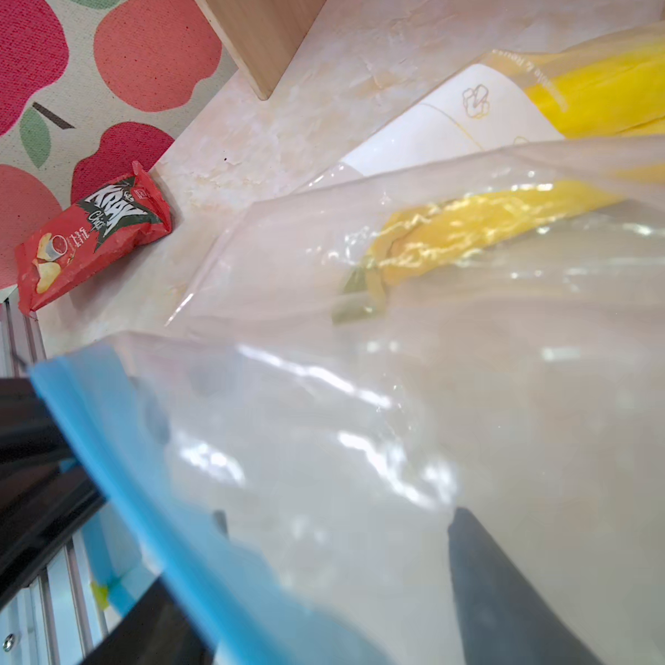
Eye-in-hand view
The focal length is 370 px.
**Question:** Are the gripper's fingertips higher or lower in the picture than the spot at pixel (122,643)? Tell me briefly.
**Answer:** The gripper's fingertips are higher in the picture.

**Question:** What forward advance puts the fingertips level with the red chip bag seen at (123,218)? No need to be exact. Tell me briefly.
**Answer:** Around 364 millimeters forward.

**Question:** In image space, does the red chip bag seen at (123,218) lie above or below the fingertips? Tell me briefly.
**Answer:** In the photo, the red chip bag seen at (123,218) is above the fingertips.

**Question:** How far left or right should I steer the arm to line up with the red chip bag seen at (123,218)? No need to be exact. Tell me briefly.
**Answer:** It's 245 millimeters left.

